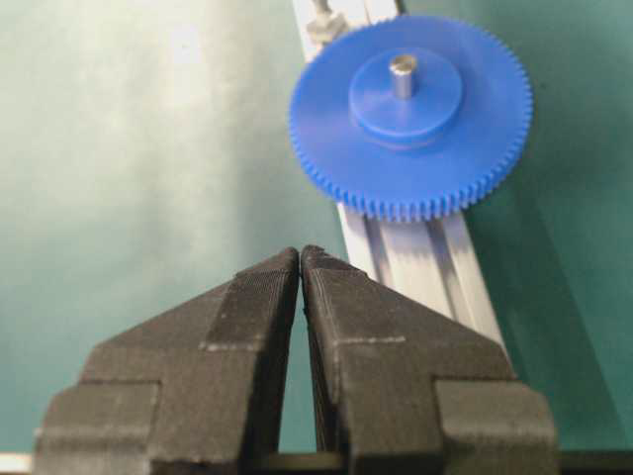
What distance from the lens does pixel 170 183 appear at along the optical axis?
15.46 inches

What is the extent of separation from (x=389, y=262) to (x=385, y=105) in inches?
3.07

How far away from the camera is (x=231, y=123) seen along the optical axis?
15.95 inches

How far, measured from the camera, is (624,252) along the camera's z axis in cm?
32.4

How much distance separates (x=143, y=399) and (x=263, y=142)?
329mm

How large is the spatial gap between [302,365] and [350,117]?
0.128 metres

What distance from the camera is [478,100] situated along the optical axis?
1.049 feet

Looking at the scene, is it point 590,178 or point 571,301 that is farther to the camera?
point 590,178

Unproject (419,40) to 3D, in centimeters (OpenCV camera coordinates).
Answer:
(5.7, -11.0, 34.3)

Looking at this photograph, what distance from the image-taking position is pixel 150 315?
0.354 meters

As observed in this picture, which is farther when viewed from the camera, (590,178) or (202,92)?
(202,92)

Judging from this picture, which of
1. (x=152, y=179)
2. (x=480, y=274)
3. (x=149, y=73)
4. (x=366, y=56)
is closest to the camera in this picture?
(x=480, y=274)

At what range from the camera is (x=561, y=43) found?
389 mm

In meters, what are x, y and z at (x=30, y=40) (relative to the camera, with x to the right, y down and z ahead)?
(-0.209, -0.153, 0.474)

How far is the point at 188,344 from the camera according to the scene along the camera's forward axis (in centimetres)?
8.6

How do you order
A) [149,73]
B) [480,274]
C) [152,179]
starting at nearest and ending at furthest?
[480,274] < [152,179] < [149,73]

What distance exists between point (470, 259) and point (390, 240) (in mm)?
41

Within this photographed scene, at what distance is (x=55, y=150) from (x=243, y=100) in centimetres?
12.8

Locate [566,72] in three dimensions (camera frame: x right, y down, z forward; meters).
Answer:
(0.150, -0.103, 0.379)

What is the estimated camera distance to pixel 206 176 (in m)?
0.390

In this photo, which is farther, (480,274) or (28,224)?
(28,224)

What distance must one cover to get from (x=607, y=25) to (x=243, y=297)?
14.41 inches

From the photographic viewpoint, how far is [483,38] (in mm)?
337
